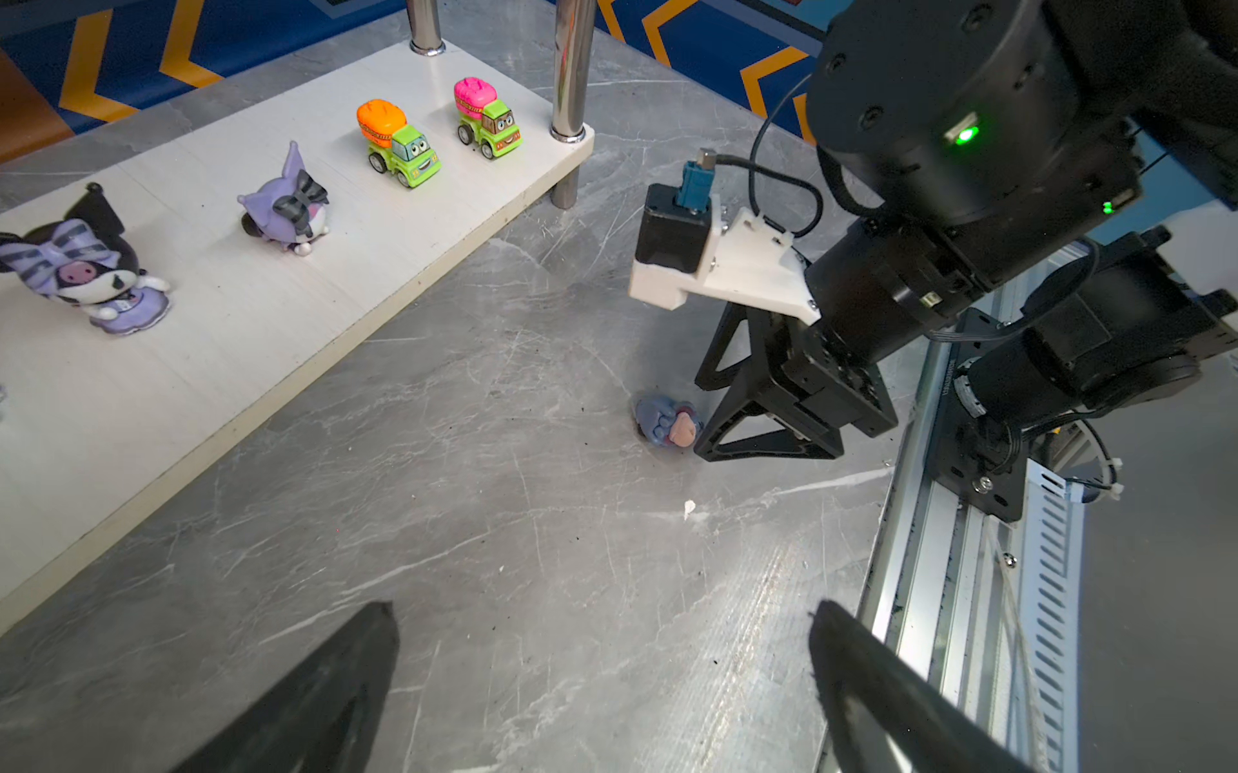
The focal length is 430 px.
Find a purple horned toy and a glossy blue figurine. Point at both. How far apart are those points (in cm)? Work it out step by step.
Purple horned toy: pixel (285, 210), depth ≈ 23.4 cm
Glossy blue figurine: pixel (668, 420), depth ≈ 29.7 cm
Difference in the image plane ≈ 24.3 cm
Depth difference = 29.7 − 23.4 = 6.3 cm
Straight-line distance = √(difference in the image plane² + depth difference²) = √(24.3² + 6.3²) = 25.1 cm
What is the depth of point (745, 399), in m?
0.215
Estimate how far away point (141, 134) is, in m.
0.382
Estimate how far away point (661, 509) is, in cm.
29.4
